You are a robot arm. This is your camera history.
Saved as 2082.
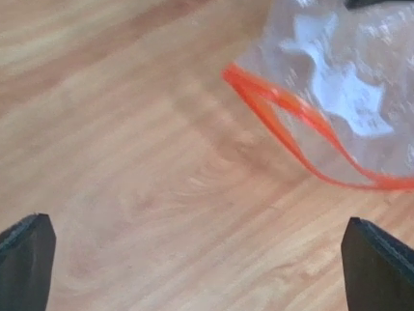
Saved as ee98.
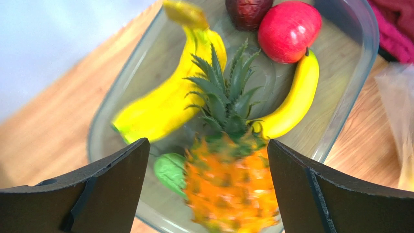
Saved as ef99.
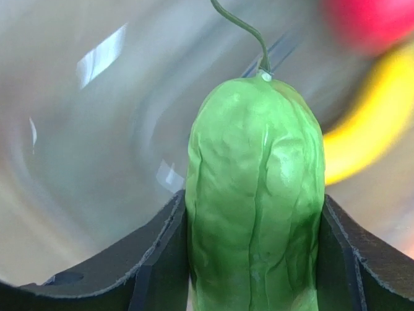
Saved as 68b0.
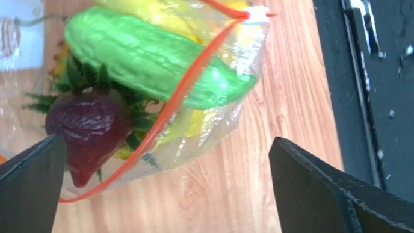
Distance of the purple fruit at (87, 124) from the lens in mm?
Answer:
Its depth is about 216 millimetres.
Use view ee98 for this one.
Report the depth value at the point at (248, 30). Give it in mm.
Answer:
Depth: 297 millimetres.
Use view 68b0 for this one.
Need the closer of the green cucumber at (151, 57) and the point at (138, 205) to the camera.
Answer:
That's the green cucumber at (151, 57).
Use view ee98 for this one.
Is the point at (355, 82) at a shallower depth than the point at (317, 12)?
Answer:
nope
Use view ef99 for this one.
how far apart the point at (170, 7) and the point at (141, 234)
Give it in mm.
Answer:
Straight line: 223 millimetres.
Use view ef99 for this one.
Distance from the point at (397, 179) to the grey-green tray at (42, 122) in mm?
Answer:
About 261 millimetres apart.
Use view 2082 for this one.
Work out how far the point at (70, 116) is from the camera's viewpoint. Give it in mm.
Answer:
Close to 358 millimetres.
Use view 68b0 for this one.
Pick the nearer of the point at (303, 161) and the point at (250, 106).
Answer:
It's the point at (303, 161).
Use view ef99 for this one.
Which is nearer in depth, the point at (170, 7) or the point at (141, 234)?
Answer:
The point at (141, 234) is nearer.
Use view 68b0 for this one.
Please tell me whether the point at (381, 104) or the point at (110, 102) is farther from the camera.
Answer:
Probably the point at (381, 104).
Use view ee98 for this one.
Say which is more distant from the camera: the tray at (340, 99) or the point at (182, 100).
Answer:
I'd go with the tray at (340, 99).
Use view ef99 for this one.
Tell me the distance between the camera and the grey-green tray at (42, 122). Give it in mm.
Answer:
279 millimetres or so.
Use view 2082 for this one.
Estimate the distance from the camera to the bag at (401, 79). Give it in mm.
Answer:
Somewhere near 478 millimetres.
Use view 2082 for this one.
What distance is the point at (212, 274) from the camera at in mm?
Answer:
The point at (212, 274) sits about 379 millimetres away.
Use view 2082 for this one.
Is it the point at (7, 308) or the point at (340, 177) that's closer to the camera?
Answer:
The point at (7, 308) is nearer the lens.
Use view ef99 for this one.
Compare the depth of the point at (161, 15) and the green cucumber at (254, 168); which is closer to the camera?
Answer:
The green cucumber at (254, 168) is closer to the camera.
